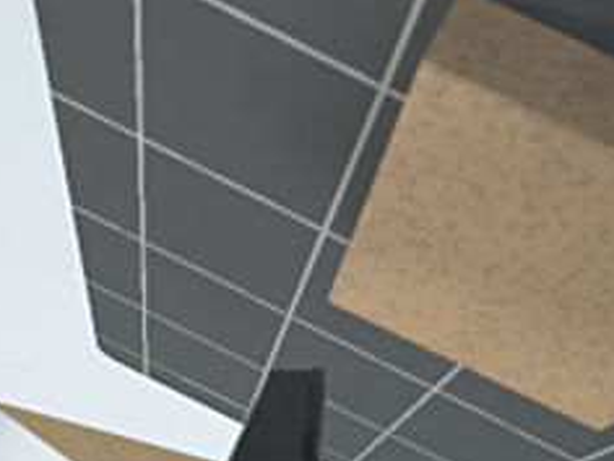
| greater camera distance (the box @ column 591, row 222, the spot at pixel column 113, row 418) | the spot at pixel column 113, row 418 |
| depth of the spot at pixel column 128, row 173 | 20 centimeters |
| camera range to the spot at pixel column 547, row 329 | 13 centimeters |
